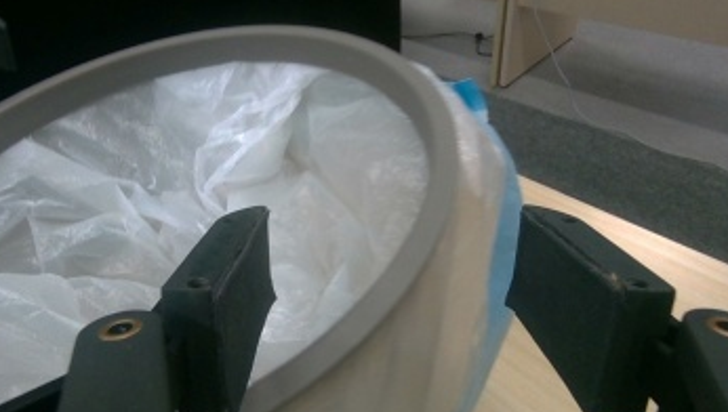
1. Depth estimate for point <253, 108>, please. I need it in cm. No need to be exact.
About 22 cm
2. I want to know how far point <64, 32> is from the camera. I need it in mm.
About 890 mm
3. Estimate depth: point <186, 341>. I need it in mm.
About 66 mm
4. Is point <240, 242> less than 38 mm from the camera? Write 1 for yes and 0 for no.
0
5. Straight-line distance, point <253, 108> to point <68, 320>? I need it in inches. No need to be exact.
About 5 in
